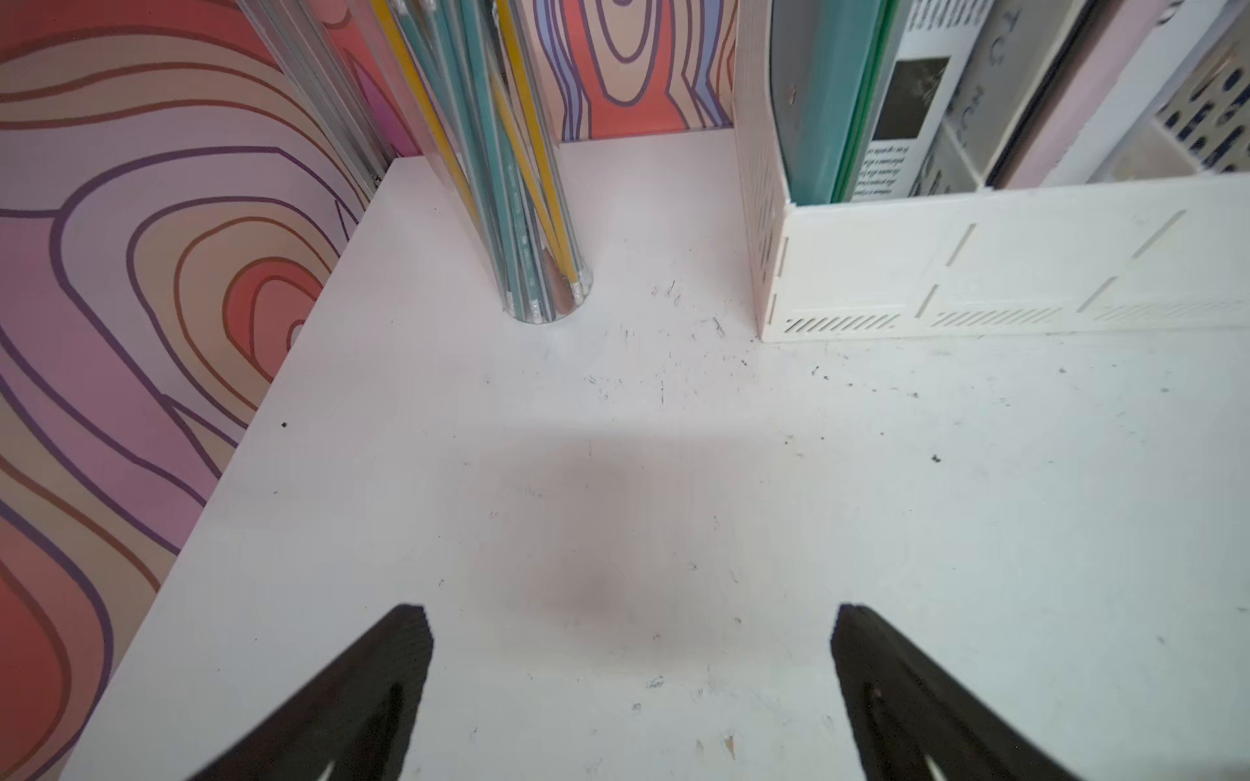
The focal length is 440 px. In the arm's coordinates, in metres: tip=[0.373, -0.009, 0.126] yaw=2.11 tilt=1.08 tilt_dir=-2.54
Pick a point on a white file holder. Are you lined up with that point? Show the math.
White file holder: pixel (948, 271)
Spot straight below the gripper: (659, 670)
Error right in the image ≈ 0.152 m
Error up in the image ≈ 0.151 m
Image right, in the arm's axes = (cos(yaw), sin(yaw)) = (cos(2.11), sin(2.11)) = (-0.513, 0.858)
Image up, in the arm's axes = (-sin(yaw), cos(yaw)) = (-0.858, -0.513)
Move = error right × image right + error up × image up = 0.152 × (-0.513, 0.858) + 0.151 × (-0.858, -0.513) = (-0.208, 0.053) m
Goal = tip + move = (0.373, -0.009) + (-0.208, 0.053) = (0.165, 0.044) m
Length of the move = √((-0.208)² + 0.053²) = 0.215 m
Lined up (within 0.02 m)? 0.215 ≥ 0.02, so no
